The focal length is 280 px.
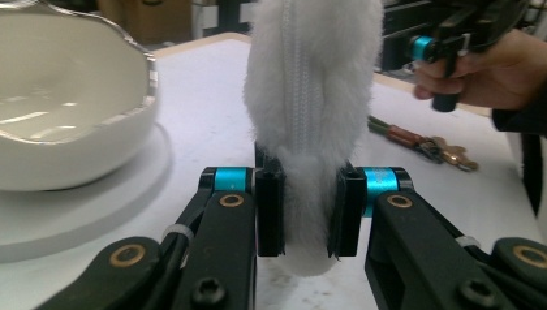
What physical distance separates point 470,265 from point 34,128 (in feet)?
0.901

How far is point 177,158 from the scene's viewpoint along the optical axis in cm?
25.7

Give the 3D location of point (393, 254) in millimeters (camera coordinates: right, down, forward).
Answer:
(27, 22, 62)

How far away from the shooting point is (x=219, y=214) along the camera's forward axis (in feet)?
0.227

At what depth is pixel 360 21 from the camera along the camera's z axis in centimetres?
7.3

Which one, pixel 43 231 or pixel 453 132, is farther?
pixel 453 132

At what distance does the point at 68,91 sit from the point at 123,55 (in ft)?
0.196

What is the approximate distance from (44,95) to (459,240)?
283 mm

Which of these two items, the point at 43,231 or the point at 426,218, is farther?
the point at 43,231

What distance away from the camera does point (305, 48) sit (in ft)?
0.246

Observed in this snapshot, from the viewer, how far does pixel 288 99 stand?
0.078 meters

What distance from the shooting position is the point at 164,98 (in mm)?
343

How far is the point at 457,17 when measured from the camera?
205 millimetres

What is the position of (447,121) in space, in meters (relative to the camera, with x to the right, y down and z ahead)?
(0.247, -0.047, 0.399)

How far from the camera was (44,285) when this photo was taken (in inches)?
6.12

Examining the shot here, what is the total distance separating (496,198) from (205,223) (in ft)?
1.031

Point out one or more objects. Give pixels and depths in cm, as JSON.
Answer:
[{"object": "bowl", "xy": [68, 108], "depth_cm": 22.7}]

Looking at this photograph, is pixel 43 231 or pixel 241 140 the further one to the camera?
pixel 241 140
